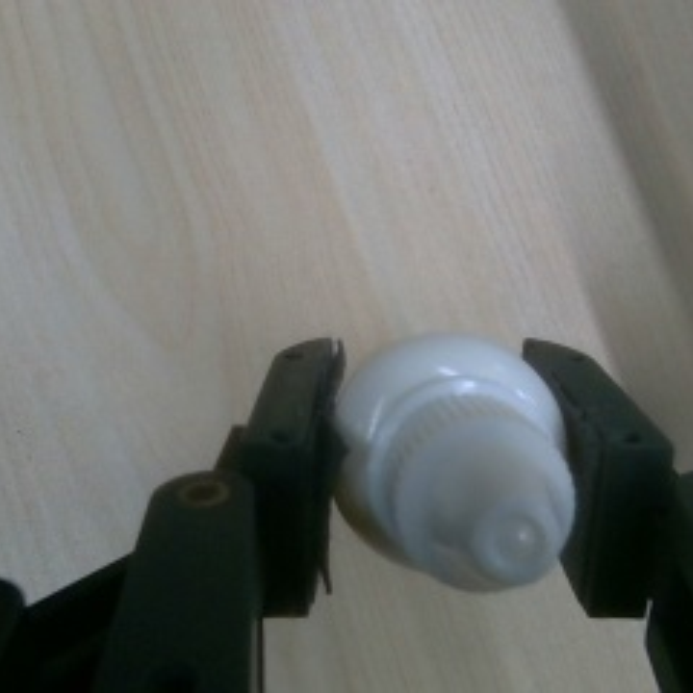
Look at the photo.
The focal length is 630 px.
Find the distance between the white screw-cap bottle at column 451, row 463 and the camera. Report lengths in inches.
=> About 2.8 in.
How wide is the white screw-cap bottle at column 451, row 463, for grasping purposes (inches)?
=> About 1.1 in.
